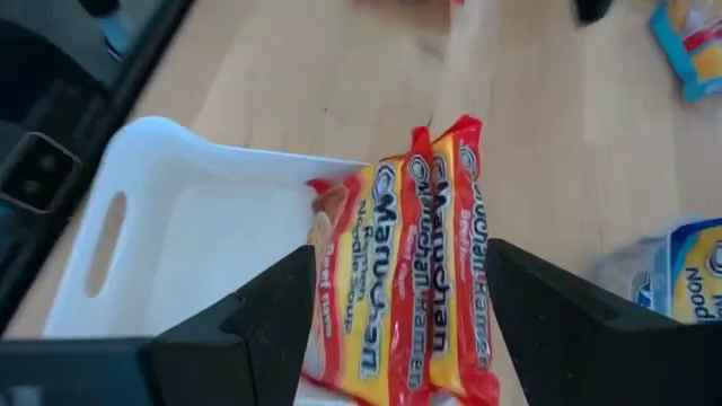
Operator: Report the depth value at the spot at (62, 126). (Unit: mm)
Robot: 240 millimeters
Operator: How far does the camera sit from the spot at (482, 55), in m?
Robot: 0.358 meters
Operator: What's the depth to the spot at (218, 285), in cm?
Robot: 24.9 centimeters
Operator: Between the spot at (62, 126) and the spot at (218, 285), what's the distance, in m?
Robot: 0.147 meters
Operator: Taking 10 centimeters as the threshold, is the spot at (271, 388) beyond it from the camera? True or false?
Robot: False
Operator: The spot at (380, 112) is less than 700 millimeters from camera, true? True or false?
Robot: True
